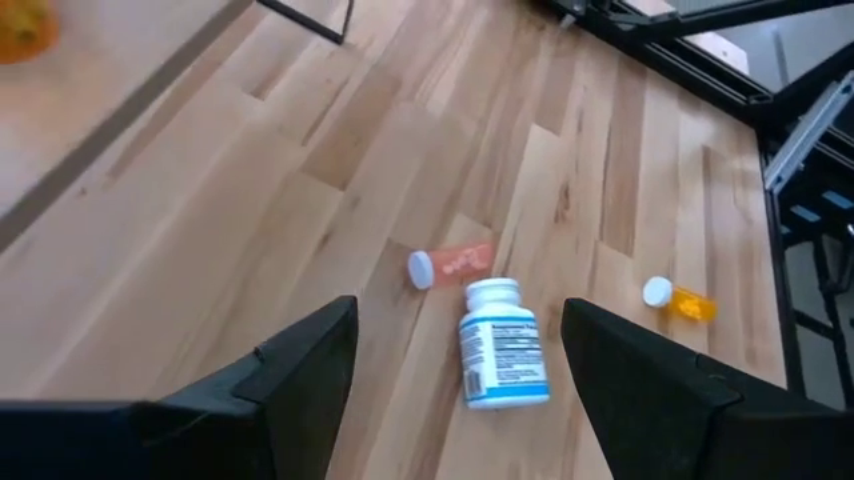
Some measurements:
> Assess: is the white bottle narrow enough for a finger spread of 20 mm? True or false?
False
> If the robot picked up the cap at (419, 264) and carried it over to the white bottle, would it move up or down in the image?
Down
